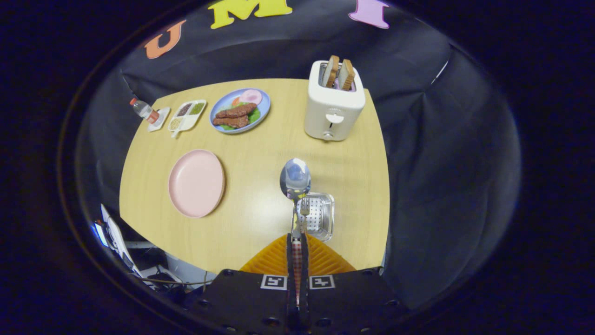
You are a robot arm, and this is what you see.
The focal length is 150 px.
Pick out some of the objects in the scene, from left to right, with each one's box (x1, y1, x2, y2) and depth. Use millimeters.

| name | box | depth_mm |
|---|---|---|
| pink plate | [168, 149, 225, 217] | 346 |
| blue plate | [210, 88, 271, 134] | 431 |
| brown cooked meat | [213, 115, 249, 128] | 386 |
| brown cooked meat | [216, 103, 257, 118] | 390 |
| white toaster | [304, 60, 365, 141] | 289 |
| bread slice | [322, 55, 339, 87] | 275 |
| bread slice | [338, 59, 355, 91] | 250 |

